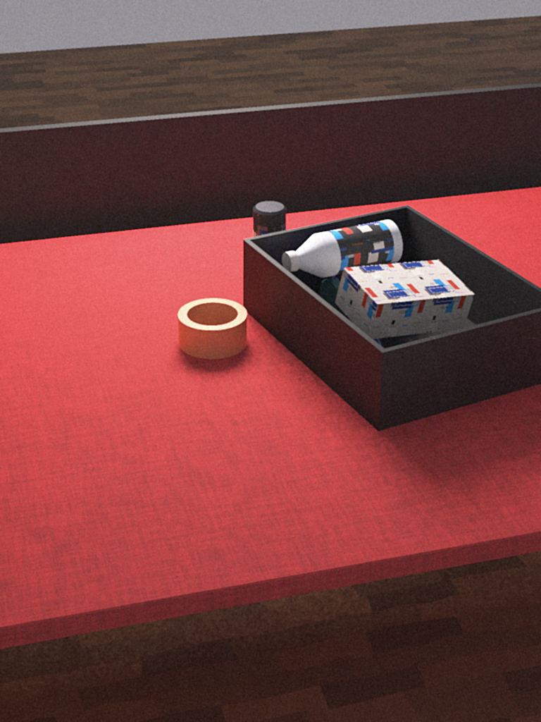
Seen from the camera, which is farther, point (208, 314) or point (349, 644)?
point (349, 644)

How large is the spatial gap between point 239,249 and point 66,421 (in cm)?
60.1

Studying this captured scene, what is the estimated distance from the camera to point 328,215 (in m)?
2.321

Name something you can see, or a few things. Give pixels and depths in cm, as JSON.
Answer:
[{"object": "bottle", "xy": [346, 249], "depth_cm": 188.4}]

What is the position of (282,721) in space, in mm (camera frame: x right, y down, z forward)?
(21, 660, 2317)

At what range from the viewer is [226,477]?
1589 millimetres

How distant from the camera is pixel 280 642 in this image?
2500 millimetres

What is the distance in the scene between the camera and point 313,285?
2027 millimetres

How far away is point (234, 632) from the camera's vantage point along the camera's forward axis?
2526mm

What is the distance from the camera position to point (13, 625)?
4.425 feet

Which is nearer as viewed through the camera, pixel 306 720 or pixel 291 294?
pixel 291 294

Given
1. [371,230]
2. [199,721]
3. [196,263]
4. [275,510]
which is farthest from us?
[199,721]

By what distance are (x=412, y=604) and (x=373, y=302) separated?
1.060 metres

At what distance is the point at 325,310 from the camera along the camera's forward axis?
1.741 metres

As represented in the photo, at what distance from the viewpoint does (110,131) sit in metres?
2.234

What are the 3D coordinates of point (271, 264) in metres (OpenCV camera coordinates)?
(0.002, -0.141, 1.862)

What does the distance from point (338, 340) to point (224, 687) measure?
943 millimetres

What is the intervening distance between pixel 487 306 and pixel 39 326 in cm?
68.2
